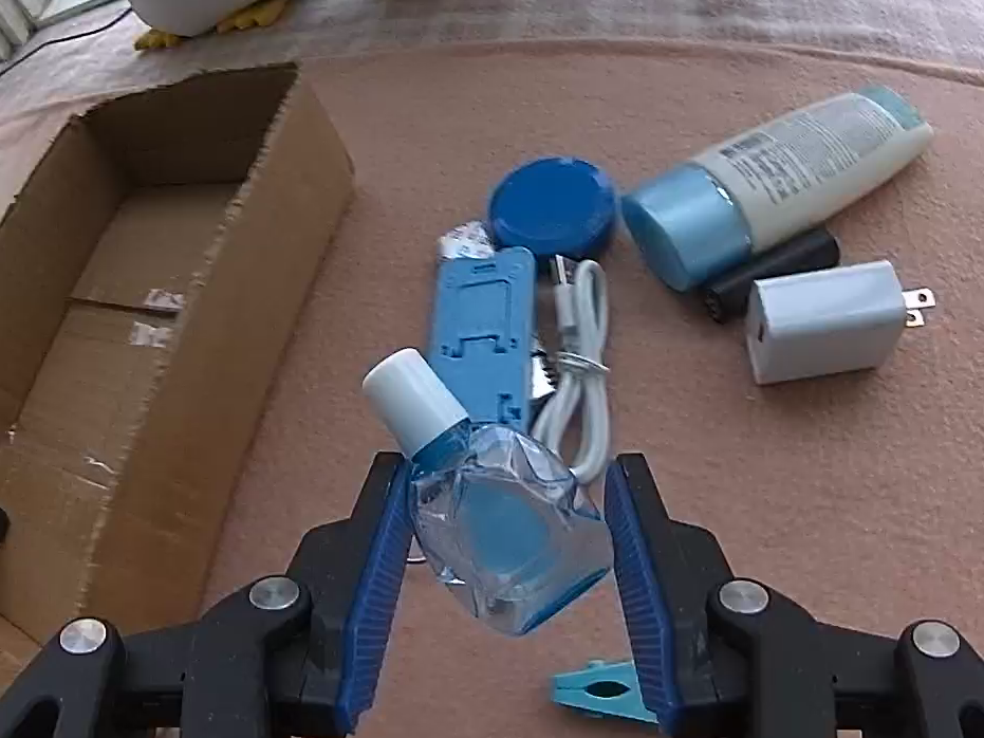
1. Suppose the teal clothespin is dragged straight away from the white cap seen at (x=407, y=397). Which way does it move in the camera's view, right or left?
Right.
2. If the teal clothespin and the white cap seen at (x=407, y=397) were packed into a tray keeping their left-to-right order from the photo, which end would the white cap seen at (x=407, y=397) go in, left or right?
Left.
3. If the items were listed from top to bottom as they appear in the image, would the round blue lid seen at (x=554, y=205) come after the white cap seen at (x=407, y=397)?
No.
4. Calling sorted(objects, key=lambda o: o.y) on pixel coordinates with y pointing down, which is last, the white cap seen at (x=407, y=397) or the round blue lid?
The white cap.
5. After spinning the image half a turn, is the brown cardboard box seen at (x=108, y=353) on the right-hand side?
Yes.
